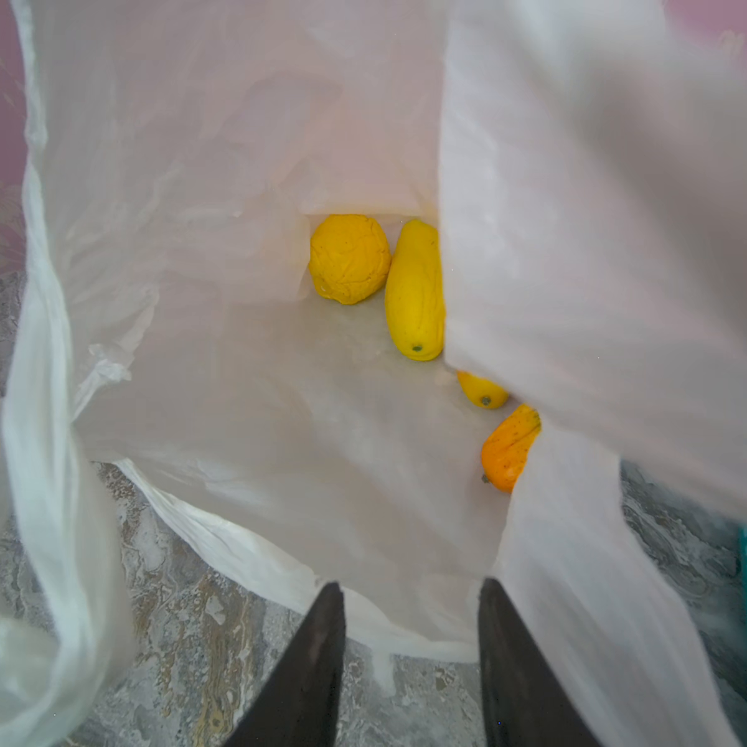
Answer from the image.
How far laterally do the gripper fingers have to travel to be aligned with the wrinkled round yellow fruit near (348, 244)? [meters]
0.047m to the left

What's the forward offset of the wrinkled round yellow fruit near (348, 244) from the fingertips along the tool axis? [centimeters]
Around 28.0cm

